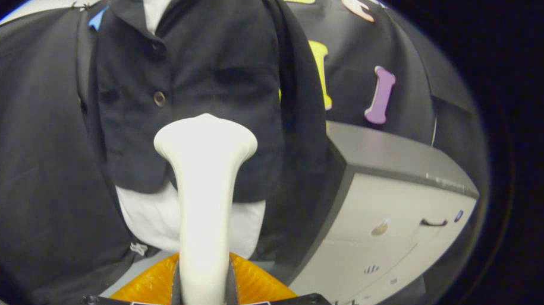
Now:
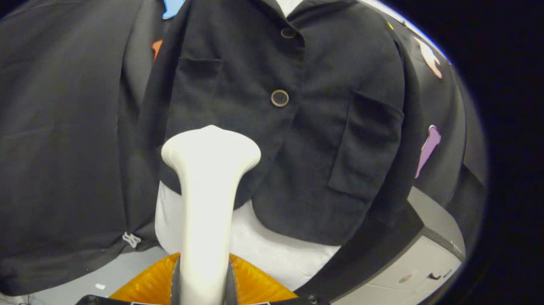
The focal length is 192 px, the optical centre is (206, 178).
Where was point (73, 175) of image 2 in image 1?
[68, 202]
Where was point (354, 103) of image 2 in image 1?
[215, 78]
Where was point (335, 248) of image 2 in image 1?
[259, 205]
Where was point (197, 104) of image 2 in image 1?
[115, 122]
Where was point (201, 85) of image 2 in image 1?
[113, 108]
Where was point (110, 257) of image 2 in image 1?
[124, 269]
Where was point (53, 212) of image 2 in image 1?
[62, 238]
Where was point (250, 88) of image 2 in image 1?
[141, 99]
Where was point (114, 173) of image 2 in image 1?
[103, 192]
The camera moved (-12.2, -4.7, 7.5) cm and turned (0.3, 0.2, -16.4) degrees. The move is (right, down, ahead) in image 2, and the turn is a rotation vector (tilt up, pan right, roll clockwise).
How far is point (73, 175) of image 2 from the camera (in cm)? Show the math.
Same point in image 1: (68, 202)
Lens distortion: too large to triangulate
Estimated depth ≈ 71.7 cm
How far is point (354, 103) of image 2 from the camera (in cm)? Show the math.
Same point in image 1: (215, 78)
Lens distortion: too large to triangulate
Estimated depth ≈ 15.9 cm
